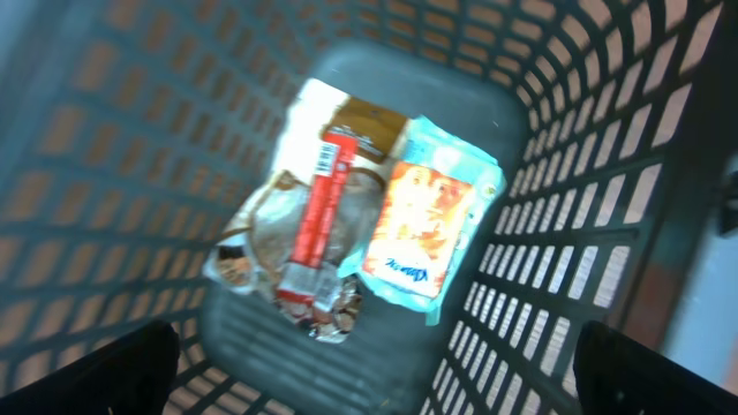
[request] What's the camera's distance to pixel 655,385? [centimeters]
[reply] 6.4
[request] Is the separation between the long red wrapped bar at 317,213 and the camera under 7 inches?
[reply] No.
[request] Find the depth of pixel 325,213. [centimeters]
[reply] 34.2
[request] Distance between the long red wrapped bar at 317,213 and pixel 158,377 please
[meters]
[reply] 0.258
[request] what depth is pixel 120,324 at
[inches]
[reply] 10.9
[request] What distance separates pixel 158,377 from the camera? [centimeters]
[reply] 8.6
